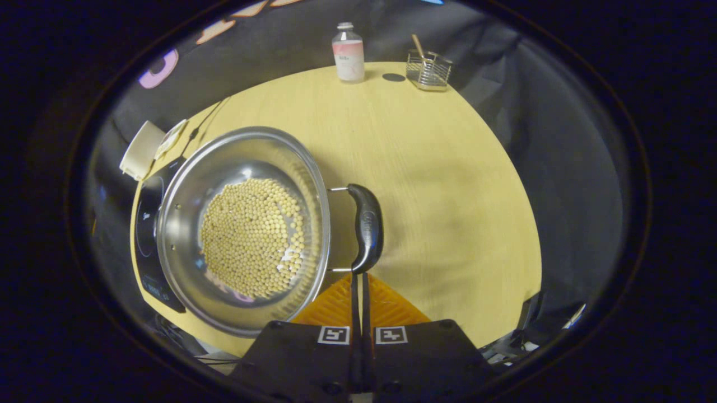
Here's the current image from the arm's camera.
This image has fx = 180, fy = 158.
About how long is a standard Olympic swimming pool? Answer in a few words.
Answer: 50 metres long
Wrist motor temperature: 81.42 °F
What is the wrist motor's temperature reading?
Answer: The wrist motor's temperature reads 81.42 °F.
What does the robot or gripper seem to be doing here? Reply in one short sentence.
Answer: It seems to be handling a metal pan of small, round, pale yellow pieces by its black handle.
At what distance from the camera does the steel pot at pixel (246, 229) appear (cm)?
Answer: 20.7 cm.
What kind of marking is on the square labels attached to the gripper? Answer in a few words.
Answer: Black-and-white square marker patterns
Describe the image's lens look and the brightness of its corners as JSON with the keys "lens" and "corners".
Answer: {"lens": "fisheye", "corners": "dark"}
